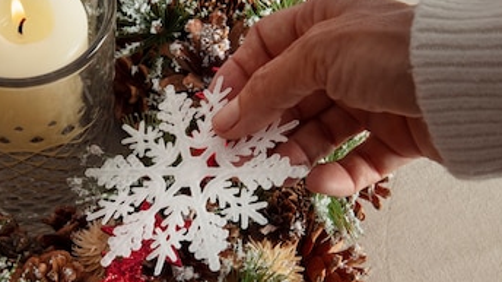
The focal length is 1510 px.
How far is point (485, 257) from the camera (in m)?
0.925
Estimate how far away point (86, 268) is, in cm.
79.8
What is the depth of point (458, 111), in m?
0.717
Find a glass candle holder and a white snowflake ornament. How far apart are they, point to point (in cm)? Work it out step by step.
Glass candle holder: pixel (28, 89), depth ≈ 74.4 cm
White snowflake ornament: pixel (186, 183), depth ≈ 78.2 cm
Offset across the image ≈ 9.1 cm
Depth offset = 78.2 - 74.4 = 3.8 cm
Distance = √(offset across the image² + depth offset²) = √(9.1² + 3.8²) = 9.9 cm
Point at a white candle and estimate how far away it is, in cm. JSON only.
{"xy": [22, 51], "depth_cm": 75.6}
